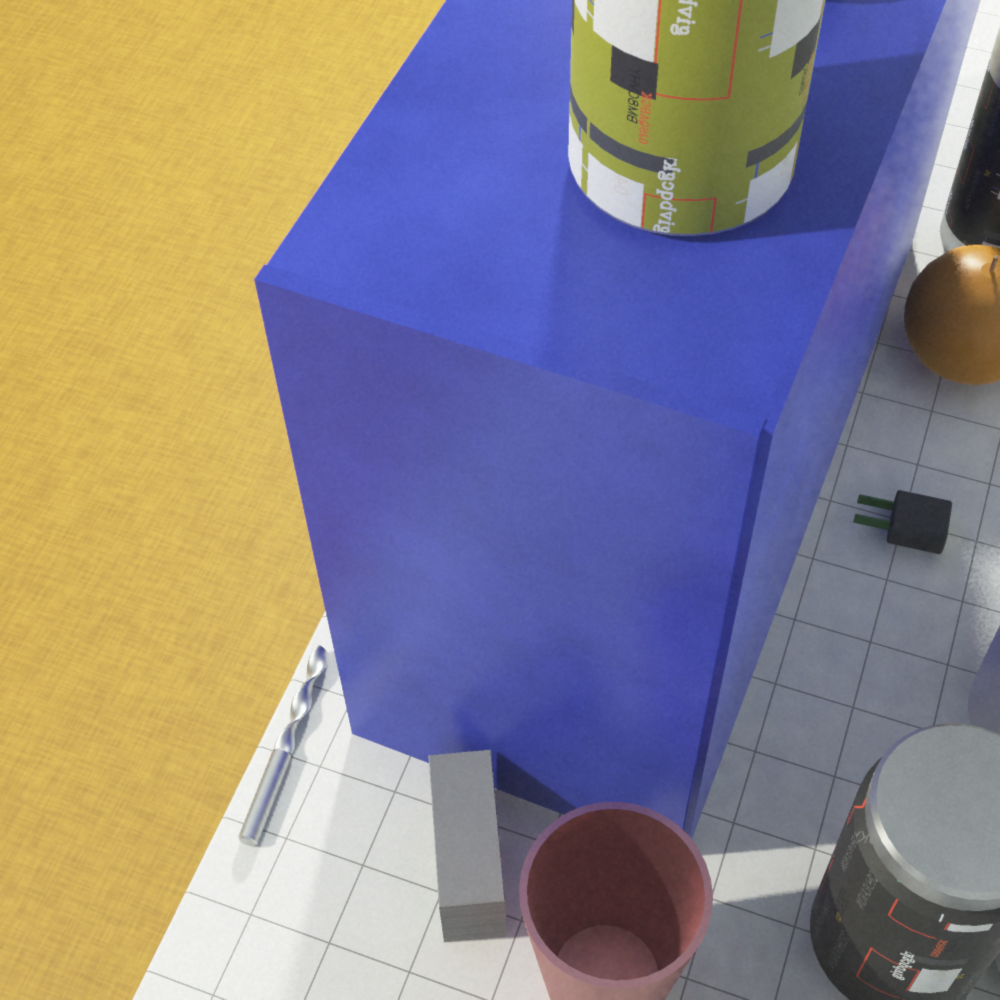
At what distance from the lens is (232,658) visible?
157.8cm

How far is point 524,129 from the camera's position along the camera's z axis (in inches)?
20.82

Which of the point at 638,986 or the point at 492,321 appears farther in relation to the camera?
the point at 638,986

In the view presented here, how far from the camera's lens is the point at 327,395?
1.730 feet

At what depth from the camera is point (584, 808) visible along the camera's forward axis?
0.617 m

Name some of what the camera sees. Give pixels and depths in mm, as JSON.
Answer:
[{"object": "cup", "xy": [614, 903], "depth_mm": 677}]

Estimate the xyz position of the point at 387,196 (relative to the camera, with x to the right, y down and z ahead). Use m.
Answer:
(-0.037, -0.099, 0.512)

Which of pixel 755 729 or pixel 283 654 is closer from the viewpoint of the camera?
pixel 755 729

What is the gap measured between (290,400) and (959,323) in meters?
0.423

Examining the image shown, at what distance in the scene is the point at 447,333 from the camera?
47.7 cm

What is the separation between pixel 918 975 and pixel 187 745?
1021 millimetres

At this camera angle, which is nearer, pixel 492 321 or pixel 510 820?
pixel 492 321

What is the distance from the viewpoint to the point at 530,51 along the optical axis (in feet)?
1.810

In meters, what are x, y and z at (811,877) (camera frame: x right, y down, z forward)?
(0.141, 0.170, 0.708)

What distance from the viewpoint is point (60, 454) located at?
5.671 feet

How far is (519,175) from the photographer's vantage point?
51.6 cm

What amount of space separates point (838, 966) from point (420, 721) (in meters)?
0.208

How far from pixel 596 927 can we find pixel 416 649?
6.05 inches
